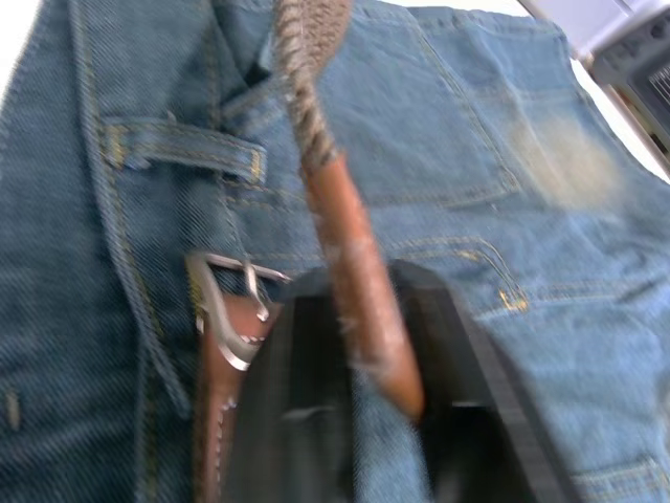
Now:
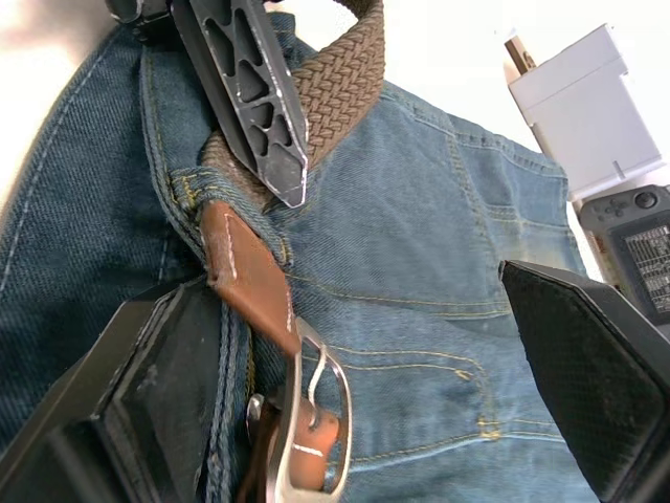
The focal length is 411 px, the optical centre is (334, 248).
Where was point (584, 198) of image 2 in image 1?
[594, 51]
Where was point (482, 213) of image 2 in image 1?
[468, 97]
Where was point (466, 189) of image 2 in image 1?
[444, 77]
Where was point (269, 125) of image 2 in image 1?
moved
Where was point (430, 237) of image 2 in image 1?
[411, 133]
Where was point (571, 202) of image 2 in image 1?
[577, 60]
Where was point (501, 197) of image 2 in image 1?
[490, 75]
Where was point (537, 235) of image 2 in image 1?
[541, 104]
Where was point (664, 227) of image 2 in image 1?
out of view
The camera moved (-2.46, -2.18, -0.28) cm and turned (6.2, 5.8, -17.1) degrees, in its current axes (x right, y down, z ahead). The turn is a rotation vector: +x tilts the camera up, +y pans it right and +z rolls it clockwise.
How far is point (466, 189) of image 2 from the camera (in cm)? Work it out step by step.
Same point in image 1: (444, 77)
Lens distortion: small
Corrected for the turn = (444, 77) rotated by (-6.2, -5.8, 17.1) degrees = (434, 161)
Disparity in x = 434 − 466 = -32 px
Pixels from centre = 434 − 334 = 100 px
Depth = (focal length × move right − pixels from centre × move ahead) / disparity = (411 × (-2.46) − 100 × (-0.28)) / (-32) = (-1011.06 − (-28)) / (-32) = -983.06 / (-32) = 30.7 cm
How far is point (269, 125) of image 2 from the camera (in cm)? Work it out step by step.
Same point in image 1: it moved, so can't triangulate
Depth by eye ≈ 13.2 cm
